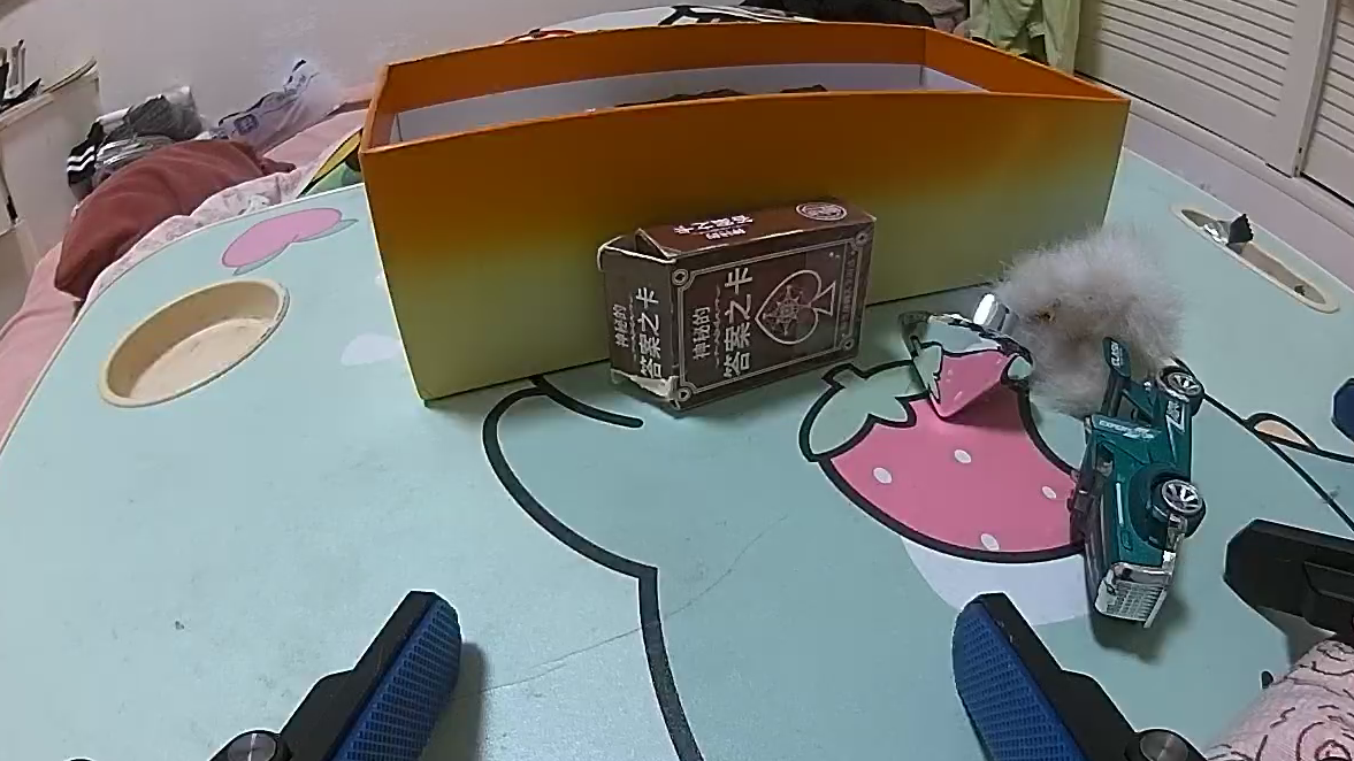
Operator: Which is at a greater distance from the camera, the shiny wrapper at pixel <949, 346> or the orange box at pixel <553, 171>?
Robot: shiny wrapper
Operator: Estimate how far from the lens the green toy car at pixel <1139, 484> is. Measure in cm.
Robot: 11.4
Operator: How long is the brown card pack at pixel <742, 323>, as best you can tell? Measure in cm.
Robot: 6.3
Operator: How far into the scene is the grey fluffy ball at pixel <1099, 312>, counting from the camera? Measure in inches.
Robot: 5.6
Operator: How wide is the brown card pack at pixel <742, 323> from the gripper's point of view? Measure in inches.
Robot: 1.6
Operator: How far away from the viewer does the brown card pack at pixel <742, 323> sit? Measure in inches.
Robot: 6.2
